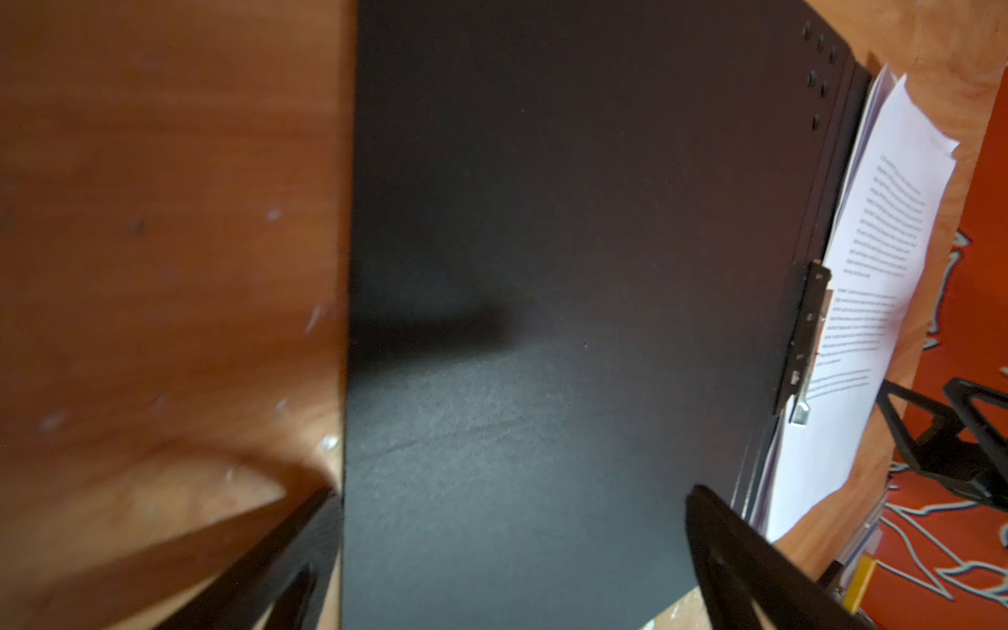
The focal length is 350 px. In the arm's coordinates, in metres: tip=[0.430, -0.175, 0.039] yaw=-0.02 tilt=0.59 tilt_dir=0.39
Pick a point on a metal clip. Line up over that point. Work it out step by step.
Metal clip: at (805, 338)
Where the gripper would land: (471, 457)
Offset right in the image ≈ 0.234 m
Offset up in the image ≈ -0.005 m (measured parallel to the ground, though from here the point appears above the landing spot)
Image right, in the arm's axes = (cos(yaw), sin(yaw)) = (cos(-0.02), sin(-0.02)) = (1.000, -0.020)
Image up, in the arm's axes = (-sin(yaw), cos(yaw)) = (0.020, 1.000)
Move = offset right × image right + offset up × image up = 0.234 × (1.000, -0.020) + (-0.005) × (0.020, 1.000) = (0.234, -0.010) m
Goal = tip + move = (0.430, -0.175) + (0.234, -0.010) = (0.664, -0.185) m
Distance to move = √(0.234² + (-0.010)²) = 0.234 m
Lined up before moving (within 0.02 m)? 0.234 ≥ 0.02, so no
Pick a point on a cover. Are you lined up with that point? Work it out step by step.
Cover: at (545, 218)
Where the gripper would land: (471, 457)
Offset right in the image ≈ 0.027 m
Offset up in the image ≈ 0.070 m
Image right, in the arm's axes = (cos(yaw), sin(yaw)) = (cos(-0.02), sin(-0.02)) = (1.000, -0.020)
Image up, in the arm's axes = (-sin(yaw), cos(yaw)) = (0.020, 1.000)
Move = offset right × image right + offset up × image up = 0.027 × (1.000, -0.020) + 0.070 × (0.020, 1.000) = (0.028, 0.069) m
Goal = tip + move = (0.430, -0.175) + (0.028, 0.069) = (0.458, -0.106) m
Distance to move = √(0.028² + 0.069²) = 0.074 m
Lined up (within 0.02 m)? 0.074 ≥ 0.02, so no
